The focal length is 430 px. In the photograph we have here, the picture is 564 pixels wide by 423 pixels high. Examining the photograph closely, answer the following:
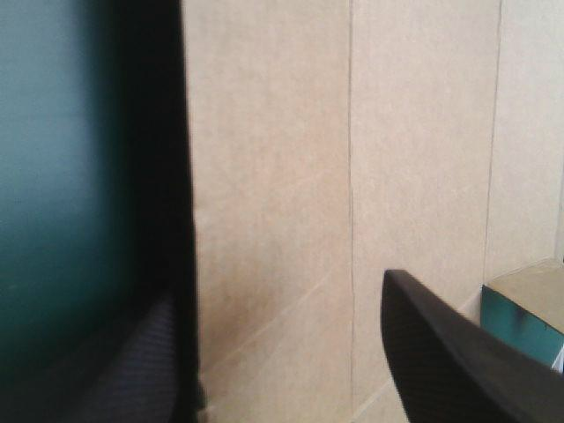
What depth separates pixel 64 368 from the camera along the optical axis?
0.247 feet

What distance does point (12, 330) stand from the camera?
9.8 cm

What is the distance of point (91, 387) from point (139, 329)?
0.065 ft

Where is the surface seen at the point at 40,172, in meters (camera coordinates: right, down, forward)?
(-0.053, -0.004, 0.099)

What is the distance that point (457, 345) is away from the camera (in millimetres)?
80

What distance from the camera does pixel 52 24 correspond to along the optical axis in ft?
0.319

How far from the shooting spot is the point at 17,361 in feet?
0.326

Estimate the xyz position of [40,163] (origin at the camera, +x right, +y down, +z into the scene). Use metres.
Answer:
(-0.053, -0.006, 0.099)

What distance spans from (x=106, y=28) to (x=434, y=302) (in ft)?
0.326

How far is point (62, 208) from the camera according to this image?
103mm

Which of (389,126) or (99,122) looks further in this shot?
(389,126)

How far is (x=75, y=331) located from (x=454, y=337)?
87mm

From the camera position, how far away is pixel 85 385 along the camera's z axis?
0.070m

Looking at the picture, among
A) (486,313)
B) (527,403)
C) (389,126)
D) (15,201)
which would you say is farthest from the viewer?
(486,313)

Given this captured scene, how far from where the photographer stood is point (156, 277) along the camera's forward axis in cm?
12.0

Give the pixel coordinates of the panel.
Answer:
[282,176]

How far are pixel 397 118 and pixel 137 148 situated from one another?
0.131 m

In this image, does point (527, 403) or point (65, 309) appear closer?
point (527, 403)
